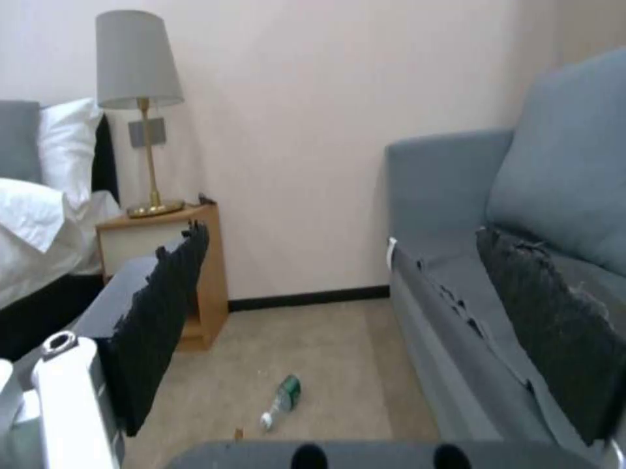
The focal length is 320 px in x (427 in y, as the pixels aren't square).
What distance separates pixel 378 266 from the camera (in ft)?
5.218

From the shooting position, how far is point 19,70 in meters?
1.511

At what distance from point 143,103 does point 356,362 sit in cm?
114.8

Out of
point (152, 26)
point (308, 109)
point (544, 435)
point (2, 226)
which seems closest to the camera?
point (544, 435)

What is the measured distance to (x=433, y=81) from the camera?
1.457 m

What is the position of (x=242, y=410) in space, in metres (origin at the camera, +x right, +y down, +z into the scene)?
(-0.227, 0.413, 0.998)

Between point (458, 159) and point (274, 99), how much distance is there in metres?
0.846

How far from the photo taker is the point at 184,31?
147.5cm

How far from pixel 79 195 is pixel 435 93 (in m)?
1.585

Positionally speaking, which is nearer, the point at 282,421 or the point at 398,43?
the point at 282,421

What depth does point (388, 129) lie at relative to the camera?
1.499 meters

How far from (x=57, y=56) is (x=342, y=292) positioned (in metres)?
1.611

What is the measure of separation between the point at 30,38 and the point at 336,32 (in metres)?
1.435

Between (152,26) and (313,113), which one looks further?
(313,113)

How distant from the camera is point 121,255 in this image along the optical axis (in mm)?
1275

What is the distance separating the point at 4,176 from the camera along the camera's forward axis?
1111mm

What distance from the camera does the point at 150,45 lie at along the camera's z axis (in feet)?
4.016

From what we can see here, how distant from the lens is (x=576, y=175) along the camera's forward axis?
34.05 inches

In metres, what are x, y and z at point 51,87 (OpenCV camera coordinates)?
(-1.268, -0.536, 1.521)

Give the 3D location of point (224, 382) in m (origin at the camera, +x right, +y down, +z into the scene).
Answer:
(-0.321, 0.393, 1.133)

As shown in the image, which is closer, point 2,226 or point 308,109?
point 2,226

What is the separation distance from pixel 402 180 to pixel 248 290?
86.0 cm

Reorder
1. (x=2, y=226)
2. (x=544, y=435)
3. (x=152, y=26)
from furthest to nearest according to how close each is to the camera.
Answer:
(x=152, y=26) → (x=2, y=226) → (x=544, y=435)
